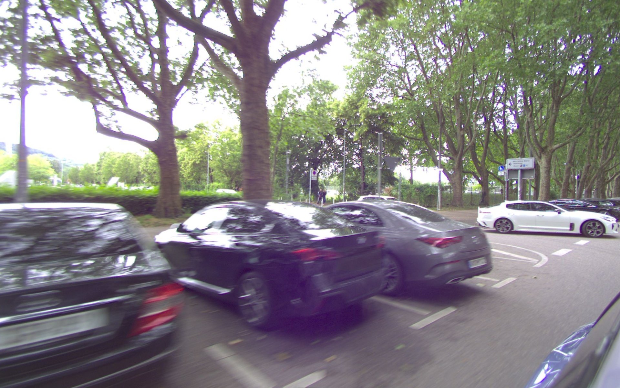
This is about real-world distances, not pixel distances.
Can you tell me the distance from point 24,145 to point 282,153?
22.9m

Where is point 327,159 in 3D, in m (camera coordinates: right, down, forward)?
(2.60, -3.48, 38.27)

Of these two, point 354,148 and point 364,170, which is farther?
point 364,170

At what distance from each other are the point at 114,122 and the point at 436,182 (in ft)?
88.4

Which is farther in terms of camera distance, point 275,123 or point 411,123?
point 411,123

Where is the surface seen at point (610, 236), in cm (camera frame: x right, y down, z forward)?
(1112, 164, 1170)

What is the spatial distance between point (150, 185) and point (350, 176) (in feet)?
95.1

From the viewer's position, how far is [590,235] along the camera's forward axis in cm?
1209

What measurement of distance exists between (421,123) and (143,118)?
27.8m

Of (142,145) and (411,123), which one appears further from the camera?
(411,123)

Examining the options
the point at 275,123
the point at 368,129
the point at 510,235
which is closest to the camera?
the point at 510,235

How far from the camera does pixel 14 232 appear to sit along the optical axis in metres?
2.14

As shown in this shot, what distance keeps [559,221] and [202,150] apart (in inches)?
2255

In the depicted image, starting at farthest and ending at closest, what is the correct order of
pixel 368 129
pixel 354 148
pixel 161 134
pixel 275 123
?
pixel 354 148, pixel 368 129, pixel 275 123, pixel 161 134

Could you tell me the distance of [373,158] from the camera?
36.8 m

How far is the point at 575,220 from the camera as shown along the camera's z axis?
12467mm

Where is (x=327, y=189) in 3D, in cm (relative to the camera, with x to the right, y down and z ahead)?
(248, -3, 3684)

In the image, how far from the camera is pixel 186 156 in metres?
60.1

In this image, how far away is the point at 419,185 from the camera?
1166 inches

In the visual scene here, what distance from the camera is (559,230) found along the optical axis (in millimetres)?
13915

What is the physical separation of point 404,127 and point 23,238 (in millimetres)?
36945

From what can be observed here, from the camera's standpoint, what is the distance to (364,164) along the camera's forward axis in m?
39.2

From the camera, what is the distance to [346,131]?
35.9 m
